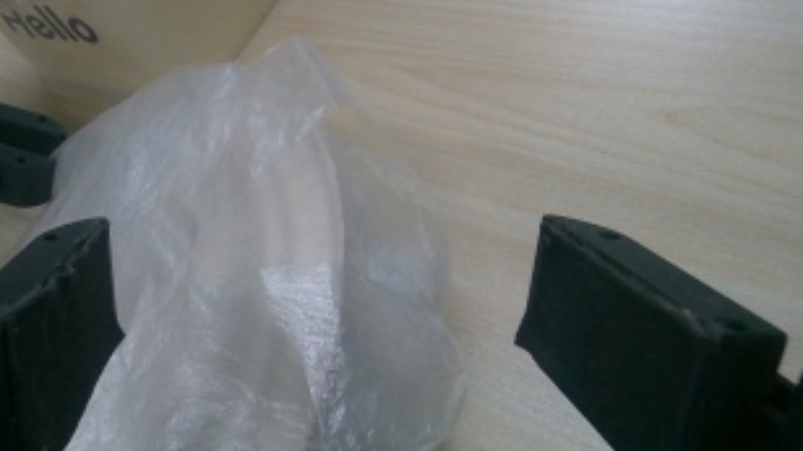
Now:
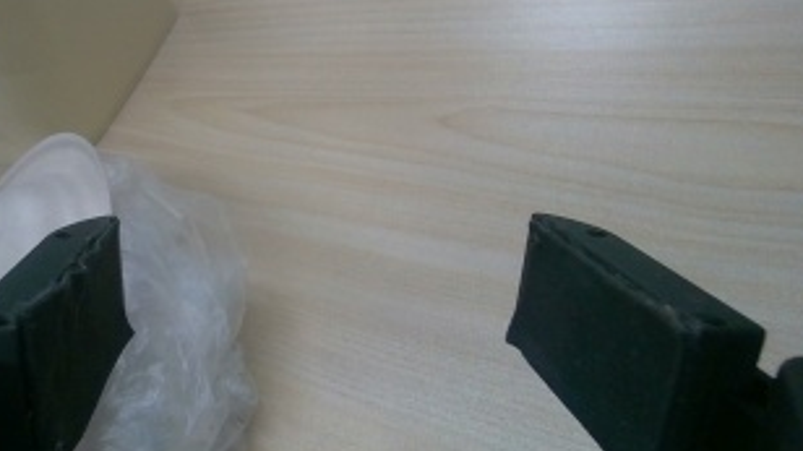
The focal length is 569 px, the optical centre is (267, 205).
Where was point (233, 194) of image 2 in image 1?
[391, 165]
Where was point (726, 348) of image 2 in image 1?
on the gripper
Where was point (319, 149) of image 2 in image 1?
[501, 128]
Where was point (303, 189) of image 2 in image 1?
[483, 172]
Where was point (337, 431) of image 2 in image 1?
out of view
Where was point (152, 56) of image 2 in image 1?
out of view
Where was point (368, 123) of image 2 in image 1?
[566, 105]
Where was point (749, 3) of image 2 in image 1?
out of view
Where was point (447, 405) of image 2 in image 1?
out of view
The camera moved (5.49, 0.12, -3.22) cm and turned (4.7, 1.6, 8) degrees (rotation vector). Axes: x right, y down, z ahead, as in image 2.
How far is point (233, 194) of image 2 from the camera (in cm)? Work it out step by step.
Same point in image 1: (391, 165)
Lens distortion: small
Corrected for the turn = (391, 165) rotated by (-4.7, -1.6, -8) degrees = (371, 196)
Shift in x = 371 - 233 = 138 px
Pixels from centre = 371 - 267 = 104 px
Depth = (focal length * move right - pixels from centre * move ahead) / shift = (569 * 5.49 - 104 * (-3.22)) / 138 = (3123.81 - (-334.88)) / 138 = 3458.69 / 138 = 25.1 cm
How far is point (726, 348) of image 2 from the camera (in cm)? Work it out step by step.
Same point in image 1: it moves with the camera, so can't triangulate
Estimated depth: about 6.3 cm
